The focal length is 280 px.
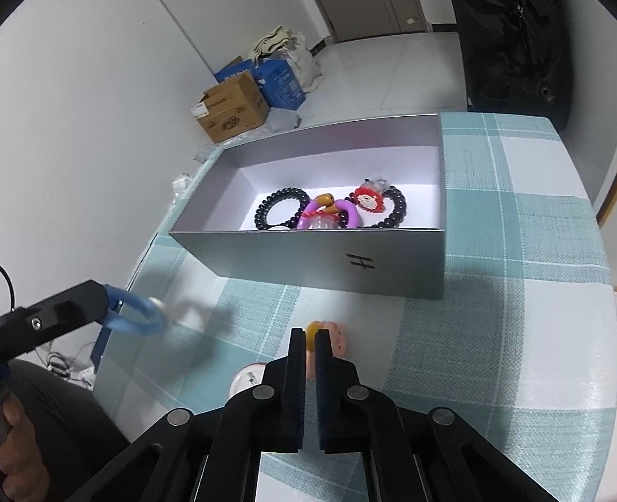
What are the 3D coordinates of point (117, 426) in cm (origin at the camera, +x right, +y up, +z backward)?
(-18.4, -16.4, -17.5)

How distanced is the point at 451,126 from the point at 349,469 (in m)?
0.286

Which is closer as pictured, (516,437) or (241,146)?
(516,437)

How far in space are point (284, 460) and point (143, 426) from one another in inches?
5.37

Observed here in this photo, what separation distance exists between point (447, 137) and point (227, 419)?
0.859 ft

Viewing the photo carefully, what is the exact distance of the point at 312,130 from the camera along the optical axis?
0.615 ft

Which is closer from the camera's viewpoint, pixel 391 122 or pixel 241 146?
pixel 391 122

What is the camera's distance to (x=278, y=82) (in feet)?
3.753

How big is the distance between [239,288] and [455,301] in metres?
0.156

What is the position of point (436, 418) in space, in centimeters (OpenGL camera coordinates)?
(3.8, -4.9, -6.4)

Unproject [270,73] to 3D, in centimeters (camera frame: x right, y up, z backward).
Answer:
(-17.8, 83.7, -109.5)

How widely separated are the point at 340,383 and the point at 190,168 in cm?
124.6

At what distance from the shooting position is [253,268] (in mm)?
186

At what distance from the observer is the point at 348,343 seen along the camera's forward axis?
15.2 cm

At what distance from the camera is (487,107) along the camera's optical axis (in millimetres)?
322

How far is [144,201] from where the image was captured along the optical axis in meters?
0.957

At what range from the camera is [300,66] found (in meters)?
1.268

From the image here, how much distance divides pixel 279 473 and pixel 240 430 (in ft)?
0.318

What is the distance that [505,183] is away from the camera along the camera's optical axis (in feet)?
0.541

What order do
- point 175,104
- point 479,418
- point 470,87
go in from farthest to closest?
point 175,104 > point 470,87 > point 479,418

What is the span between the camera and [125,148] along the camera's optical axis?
841mm

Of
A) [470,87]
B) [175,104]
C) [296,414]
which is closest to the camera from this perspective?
[296,414]

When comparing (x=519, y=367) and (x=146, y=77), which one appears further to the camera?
(x=146, y=77)
